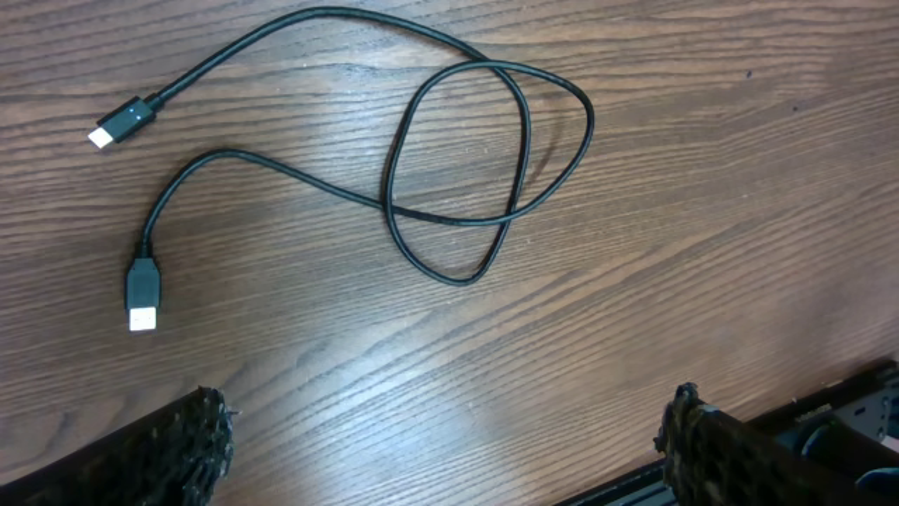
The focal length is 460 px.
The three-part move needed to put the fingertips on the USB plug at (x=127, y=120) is 0.153 m to the left, 0.035 m up and 0.150 m forward.
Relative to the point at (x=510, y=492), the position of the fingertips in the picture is higher.
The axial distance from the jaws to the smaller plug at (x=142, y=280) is 0.136 m.
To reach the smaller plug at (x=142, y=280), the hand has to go left.
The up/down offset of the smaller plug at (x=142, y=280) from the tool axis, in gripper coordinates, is 0.045 m down.
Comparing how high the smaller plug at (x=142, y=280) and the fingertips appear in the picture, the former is higher.
